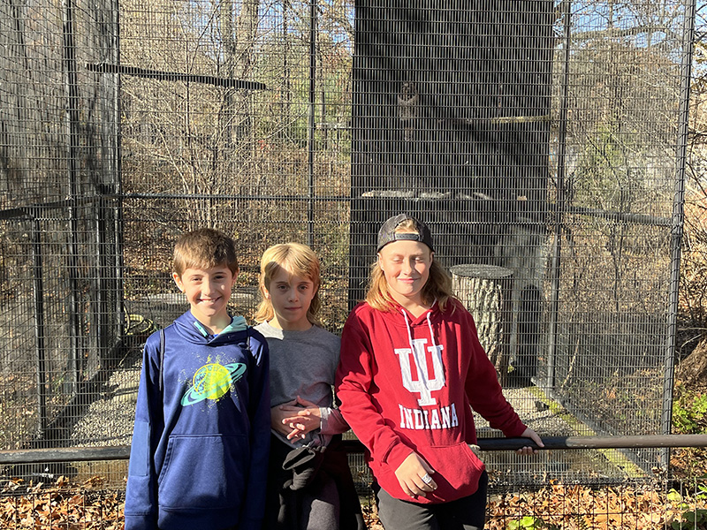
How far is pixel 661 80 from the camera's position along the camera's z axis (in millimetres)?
4770

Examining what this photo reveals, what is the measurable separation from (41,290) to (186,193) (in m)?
1.55

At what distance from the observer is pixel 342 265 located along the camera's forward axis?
541 cm

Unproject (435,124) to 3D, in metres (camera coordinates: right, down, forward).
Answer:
(0.67, -1.16, 5.45)

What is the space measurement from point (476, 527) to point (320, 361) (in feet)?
2.43

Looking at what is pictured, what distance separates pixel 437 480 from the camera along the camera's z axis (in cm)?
207

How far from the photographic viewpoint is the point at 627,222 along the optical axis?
16.2ft

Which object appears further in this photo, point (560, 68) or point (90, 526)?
point (560, 68)

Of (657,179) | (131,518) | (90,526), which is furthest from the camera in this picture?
(657,179)

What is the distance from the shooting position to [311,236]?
4.84m

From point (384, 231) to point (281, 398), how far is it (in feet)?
2.20

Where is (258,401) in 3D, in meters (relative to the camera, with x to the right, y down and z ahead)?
(-0.29, 0.42, 2.04)

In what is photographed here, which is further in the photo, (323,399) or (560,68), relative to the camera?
(560,68)

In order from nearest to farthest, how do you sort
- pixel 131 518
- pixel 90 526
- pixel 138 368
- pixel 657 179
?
pixel 131 518, pixel 90 526, pixel 657 179, pixel 138 368

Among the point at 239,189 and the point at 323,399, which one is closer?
the point at 323,399

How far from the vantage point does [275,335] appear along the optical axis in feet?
7.35

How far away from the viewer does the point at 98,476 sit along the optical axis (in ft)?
15.0

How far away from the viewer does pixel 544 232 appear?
5.93m

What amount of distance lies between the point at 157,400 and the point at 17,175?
3.11m

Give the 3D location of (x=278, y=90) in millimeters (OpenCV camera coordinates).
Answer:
(-544, -1271, 4836)

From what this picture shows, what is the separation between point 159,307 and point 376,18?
3.06 metres

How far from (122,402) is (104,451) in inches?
136

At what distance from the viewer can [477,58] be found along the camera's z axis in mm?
5043
